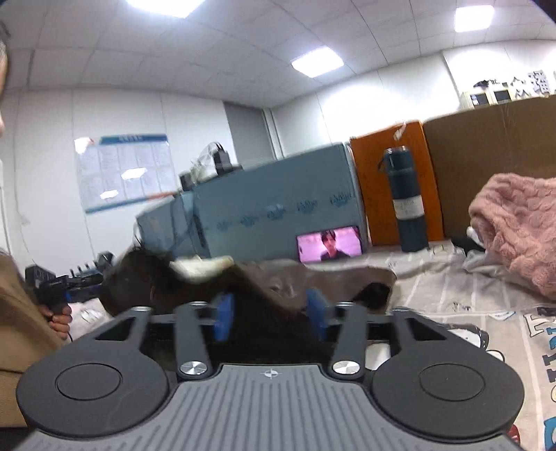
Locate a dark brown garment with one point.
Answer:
(285, 281)

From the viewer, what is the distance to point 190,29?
175.1 cm

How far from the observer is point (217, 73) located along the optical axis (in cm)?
276.1

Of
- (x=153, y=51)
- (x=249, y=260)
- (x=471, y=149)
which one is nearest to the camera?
(x=471, y=149)

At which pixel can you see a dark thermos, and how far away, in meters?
(406,205), 0.482 meters

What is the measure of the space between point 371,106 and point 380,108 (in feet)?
0.476

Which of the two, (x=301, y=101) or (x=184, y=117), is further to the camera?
(x=301, y=101)

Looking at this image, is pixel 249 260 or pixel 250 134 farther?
pixel 250 134

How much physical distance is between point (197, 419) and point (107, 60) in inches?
114.77

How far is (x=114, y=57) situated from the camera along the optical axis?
5.622 ft

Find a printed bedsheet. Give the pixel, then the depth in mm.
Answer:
(468, 295), 264 mm

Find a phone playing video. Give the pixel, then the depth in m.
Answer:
[328,246], 0.628 m

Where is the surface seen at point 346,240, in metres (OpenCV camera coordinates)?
(0.177, 0.020, 0.609)

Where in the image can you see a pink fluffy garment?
(517, 232)

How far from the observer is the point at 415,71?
2791mm

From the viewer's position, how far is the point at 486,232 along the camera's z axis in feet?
0.867

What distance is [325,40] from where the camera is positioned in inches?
95.88

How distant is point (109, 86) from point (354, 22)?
113.50 inches

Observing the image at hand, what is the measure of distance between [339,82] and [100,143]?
3495 mm

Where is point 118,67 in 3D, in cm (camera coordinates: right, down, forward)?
(-162.2, -172.5, 191.1)

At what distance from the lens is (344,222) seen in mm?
615

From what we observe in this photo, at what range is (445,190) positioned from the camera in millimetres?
482
